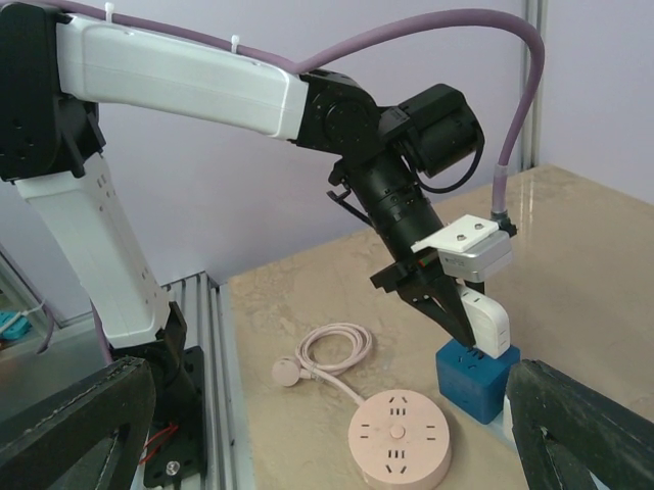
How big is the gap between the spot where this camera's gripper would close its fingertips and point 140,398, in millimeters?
43

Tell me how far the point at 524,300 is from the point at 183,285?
23.21 inches

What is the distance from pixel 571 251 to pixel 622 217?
4.87 inches

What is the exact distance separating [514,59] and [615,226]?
36.8 centimetres

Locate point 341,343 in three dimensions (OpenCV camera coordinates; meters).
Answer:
(0.020, 0.138, 0.550)

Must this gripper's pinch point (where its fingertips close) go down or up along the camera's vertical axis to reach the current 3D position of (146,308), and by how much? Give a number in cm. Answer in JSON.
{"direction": "down", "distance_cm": 3.5}

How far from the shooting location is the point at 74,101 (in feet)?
1.009

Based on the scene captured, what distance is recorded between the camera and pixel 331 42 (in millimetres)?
653

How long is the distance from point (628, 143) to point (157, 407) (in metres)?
0.801

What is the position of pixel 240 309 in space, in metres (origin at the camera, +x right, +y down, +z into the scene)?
(-0.144, 0.111, 0.666)

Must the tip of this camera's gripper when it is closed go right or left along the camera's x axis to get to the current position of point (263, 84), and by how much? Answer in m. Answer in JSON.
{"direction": "left", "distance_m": 0.049}

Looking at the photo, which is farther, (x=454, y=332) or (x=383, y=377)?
(x=383, y=377)

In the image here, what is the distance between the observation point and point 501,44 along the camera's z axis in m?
0.741

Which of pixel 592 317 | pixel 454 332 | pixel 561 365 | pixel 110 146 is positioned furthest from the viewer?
pixel 110 146

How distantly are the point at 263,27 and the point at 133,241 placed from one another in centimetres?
41.0

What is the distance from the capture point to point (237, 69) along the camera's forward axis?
29.3 centimetres

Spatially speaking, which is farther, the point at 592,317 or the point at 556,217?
the point at 556,217

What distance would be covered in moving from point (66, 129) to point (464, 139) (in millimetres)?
322

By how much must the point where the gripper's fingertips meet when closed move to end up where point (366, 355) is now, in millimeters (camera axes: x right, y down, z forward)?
(51, 115, 428)

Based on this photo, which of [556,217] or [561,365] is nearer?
[561,365]

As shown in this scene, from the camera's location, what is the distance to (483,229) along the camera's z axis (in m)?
0.302

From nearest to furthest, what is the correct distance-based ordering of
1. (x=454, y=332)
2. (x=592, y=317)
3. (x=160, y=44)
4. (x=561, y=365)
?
(x=160, y=44) → (x=454, y=332) → (x=561, y=365) → (x=592, y=317)

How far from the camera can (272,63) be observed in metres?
0.309

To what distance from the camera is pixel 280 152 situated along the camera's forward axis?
72.3 centimetres

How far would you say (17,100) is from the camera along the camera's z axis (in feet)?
0.889

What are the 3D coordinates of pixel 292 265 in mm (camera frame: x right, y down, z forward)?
(-63, 42, 738)

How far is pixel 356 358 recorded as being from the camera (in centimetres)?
49.9
